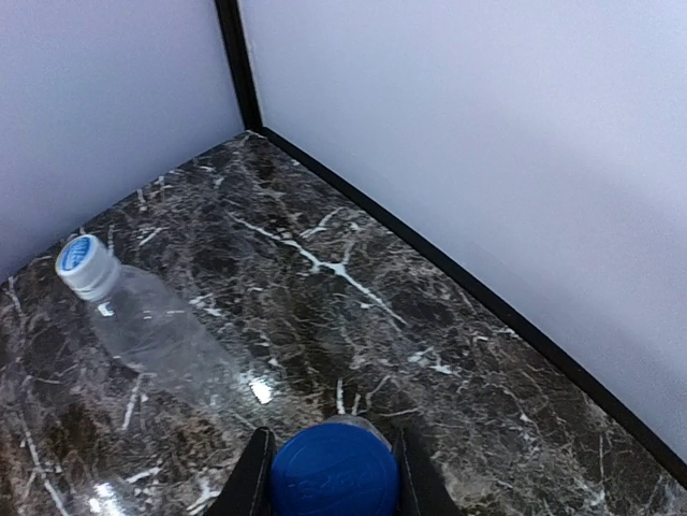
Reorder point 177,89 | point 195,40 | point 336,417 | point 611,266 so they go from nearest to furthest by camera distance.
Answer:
point 611,266
point 336,417
point 195,40
point 177,89

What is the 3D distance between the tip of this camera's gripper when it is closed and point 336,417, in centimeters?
23.7

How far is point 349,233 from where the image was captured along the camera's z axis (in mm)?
452

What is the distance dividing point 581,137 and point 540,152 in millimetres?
42

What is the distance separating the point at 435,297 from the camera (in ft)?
1.26

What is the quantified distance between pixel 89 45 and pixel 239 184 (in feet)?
1.08

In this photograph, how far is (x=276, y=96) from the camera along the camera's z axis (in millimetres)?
569

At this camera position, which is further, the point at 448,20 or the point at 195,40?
the point at 195,40

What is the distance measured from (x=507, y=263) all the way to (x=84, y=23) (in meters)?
0.65

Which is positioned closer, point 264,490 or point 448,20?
point 264,490

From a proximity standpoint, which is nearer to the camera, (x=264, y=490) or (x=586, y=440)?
(x=264, y=490)

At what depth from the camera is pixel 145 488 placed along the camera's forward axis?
0.885 feet

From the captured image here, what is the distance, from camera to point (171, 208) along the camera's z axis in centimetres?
51.3

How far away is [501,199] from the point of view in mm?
323

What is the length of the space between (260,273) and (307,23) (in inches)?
12.56

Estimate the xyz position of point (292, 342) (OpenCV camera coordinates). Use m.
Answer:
(-0.041, 0.084, 0.364)

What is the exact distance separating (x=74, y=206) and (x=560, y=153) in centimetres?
68.9

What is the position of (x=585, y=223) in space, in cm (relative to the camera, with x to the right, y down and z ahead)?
(21.0, -3.0, 25.6)

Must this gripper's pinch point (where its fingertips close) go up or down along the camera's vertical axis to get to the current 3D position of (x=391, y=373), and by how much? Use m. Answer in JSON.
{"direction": "down", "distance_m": 0.057}

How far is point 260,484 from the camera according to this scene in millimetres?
68

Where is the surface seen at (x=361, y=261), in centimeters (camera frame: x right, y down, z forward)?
(3.2, 0.3, 42.3)

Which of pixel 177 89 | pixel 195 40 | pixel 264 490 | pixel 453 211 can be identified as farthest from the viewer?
pixel 177 89

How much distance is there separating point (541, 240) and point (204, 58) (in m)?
0.58

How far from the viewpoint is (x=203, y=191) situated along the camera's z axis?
0.53 m

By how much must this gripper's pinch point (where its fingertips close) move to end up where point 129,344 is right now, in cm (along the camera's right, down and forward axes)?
(-12.8, 0.2, 10.9)

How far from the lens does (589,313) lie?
0.29 metres

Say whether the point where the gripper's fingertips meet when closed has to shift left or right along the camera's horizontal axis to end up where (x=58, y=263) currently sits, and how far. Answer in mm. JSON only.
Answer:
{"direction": "left", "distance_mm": 156}
